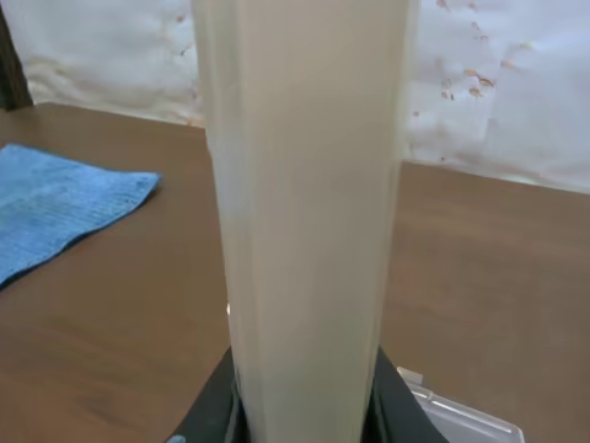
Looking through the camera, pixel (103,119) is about 28 inches away.
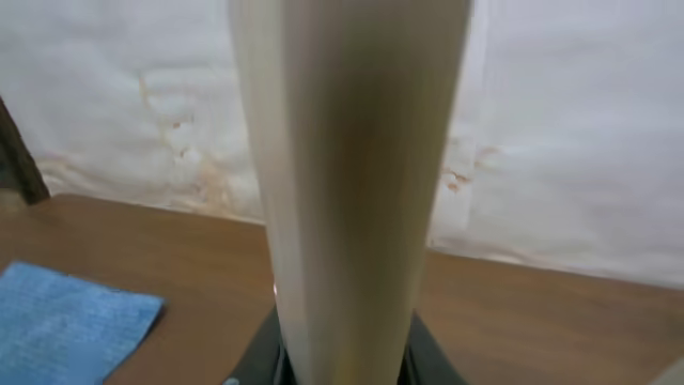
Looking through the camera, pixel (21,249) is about 22 inches away.
